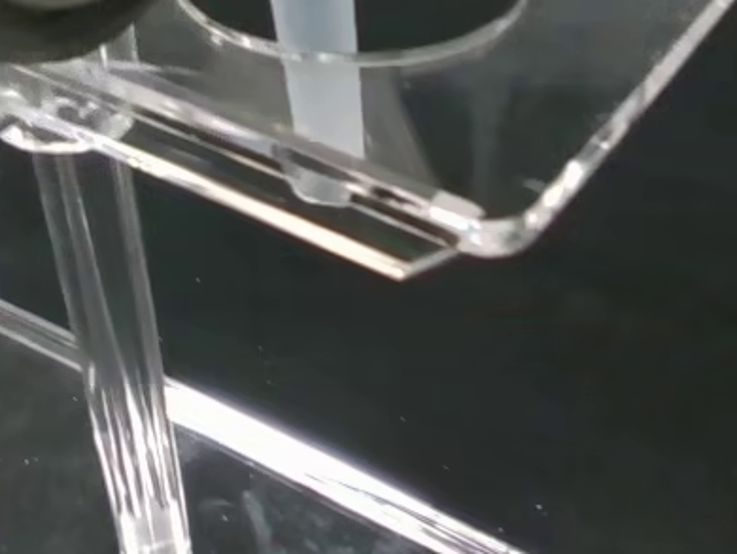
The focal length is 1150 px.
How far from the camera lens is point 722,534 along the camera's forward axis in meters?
0.303

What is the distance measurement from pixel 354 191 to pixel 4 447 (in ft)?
0.769

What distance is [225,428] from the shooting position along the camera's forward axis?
326mm

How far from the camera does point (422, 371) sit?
34.8 centimetres

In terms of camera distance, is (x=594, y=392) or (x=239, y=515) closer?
(x=239, y=515)

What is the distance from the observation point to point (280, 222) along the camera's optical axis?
123 mm

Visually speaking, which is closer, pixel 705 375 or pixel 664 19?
pixel 664 19

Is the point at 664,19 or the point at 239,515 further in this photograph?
the point at 239,515

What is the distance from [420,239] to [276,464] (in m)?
0.211

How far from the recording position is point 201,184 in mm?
126

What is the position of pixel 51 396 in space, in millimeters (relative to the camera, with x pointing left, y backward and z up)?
(91, -337, -34)

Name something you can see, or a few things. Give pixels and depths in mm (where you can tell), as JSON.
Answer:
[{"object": "funnel stem", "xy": [312, 17]}, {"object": "top plate", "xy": [607, 6], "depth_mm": 144}]

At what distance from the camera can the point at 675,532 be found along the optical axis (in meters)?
0.304

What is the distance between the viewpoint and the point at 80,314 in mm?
225

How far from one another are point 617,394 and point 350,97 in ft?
0.766

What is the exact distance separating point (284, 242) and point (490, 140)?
0.908 ft

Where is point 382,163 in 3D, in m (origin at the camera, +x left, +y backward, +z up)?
(-0.001, -0.118, 0.012)

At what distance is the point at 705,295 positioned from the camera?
37.3 cm
